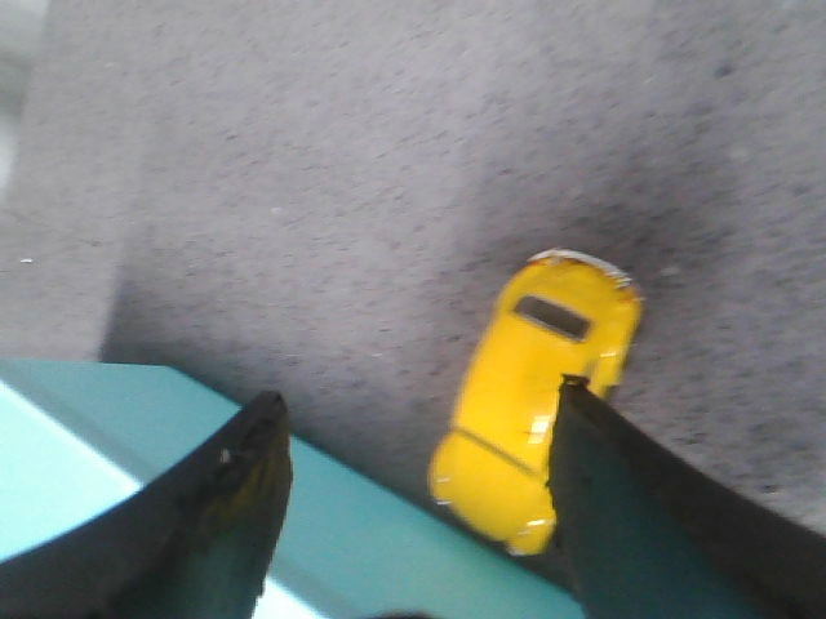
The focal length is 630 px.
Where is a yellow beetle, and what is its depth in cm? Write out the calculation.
Position in the image: (565, 316)
Opposite edges: (476, 529), (594, 258)
Size in the image = sqrt((594 - 476)^2 + (529 - 258)^2) = 296 px
Physical size: about 10.1 cm
Distance from the camera = focal length * physical size / size in the image = 630 * 10.1 / 296 = 21.5 cm
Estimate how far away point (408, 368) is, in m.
0.26
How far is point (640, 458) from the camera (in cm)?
8.6
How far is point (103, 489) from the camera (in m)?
0.33
